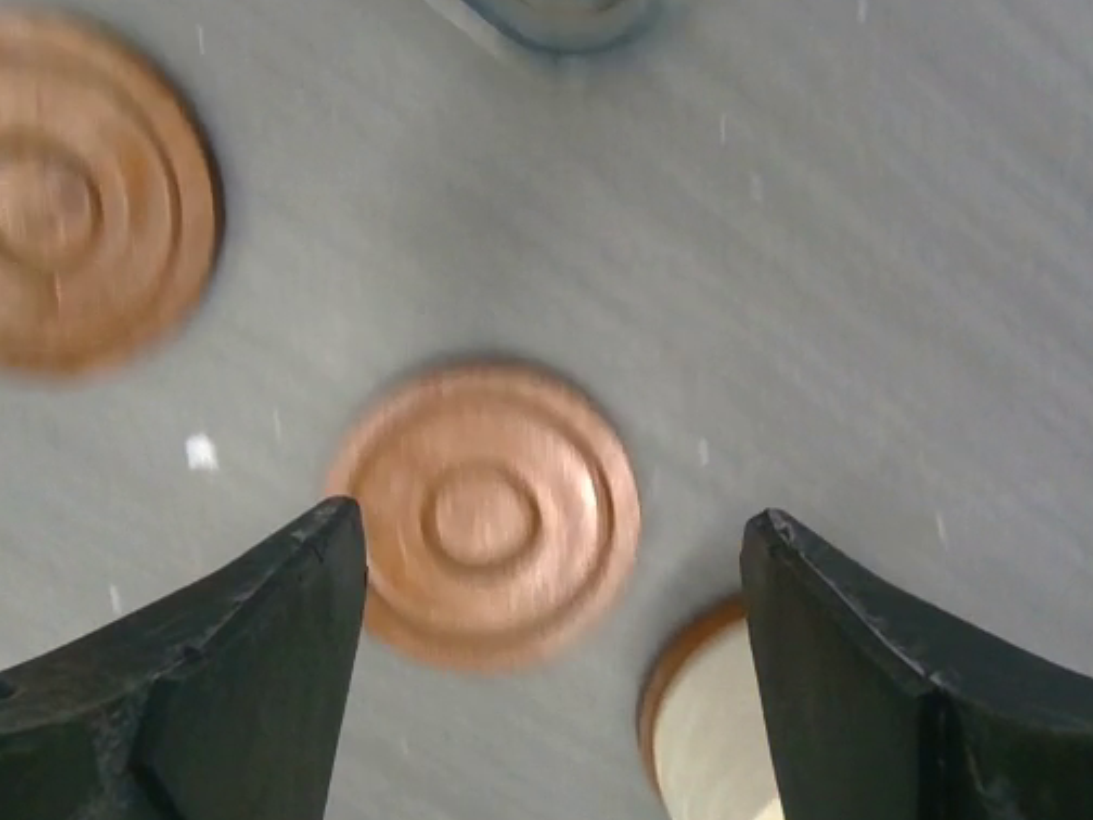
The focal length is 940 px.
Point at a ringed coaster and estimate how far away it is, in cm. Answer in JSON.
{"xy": [29, 183], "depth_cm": 28.1}
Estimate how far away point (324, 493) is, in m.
0.311
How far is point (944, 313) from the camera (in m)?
0.324
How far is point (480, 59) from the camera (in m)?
0.290
